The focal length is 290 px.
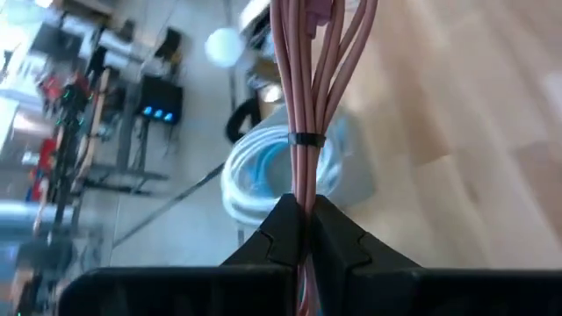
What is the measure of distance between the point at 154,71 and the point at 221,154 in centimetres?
208.4

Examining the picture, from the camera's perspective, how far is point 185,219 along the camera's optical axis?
9.036 ft

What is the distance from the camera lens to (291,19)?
0.293ft

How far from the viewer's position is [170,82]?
3.411 meters

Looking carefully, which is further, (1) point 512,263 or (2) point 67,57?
(2) point 67,57

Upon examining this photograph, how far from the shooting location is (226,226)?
7.126 feet

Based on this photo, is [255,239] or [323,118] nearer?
[255,239]

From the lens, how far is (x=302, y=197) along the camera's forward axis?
3.70 inches

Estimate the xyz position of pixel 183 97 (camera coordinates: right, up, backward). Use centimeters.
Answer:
(-120.1, 76.1, -344.0)

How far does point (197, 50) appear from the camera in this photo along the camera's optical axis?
3.388 metres

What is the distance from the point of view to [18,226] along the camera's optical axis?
11.501 ft

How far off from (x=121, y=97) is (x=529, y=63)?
377.9 cm

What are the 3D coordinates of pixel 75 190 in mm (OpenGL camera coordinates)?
(-2383, -347, -3227)

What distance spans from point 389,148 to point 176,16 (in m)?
4.557

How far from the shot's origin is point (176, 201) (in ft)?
9.901

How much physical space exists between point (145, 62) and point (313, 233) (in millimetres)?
4488
